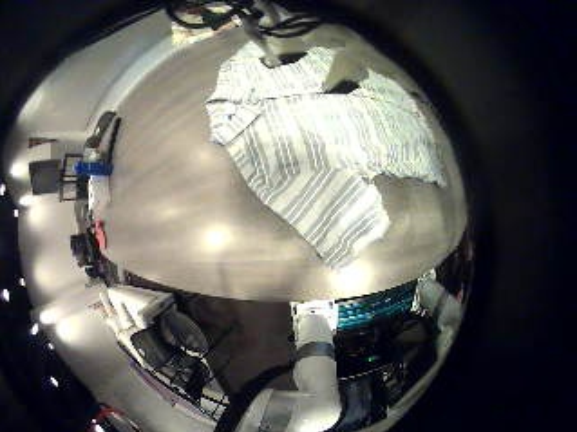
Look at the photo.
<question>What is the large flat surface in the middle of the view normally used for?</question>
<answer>Putting things on</answer>
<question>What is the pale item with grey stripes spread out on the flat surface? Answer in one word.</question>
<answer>Shirt</answer>
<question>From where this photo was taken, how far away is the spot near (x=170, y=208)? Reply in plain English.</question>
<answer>Its depth is about 0.279m.</answer>
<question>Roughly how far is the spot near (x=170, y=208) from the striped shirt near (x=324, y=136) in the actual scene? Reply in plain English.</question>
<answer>approx 0.407m</answer>
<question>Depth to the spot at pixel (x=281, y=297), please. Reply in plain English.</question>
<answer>It's roughly 0.273m from the lens.</answer>
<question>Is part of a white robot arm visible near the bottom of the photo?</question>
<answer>Yes, it is.</answer>
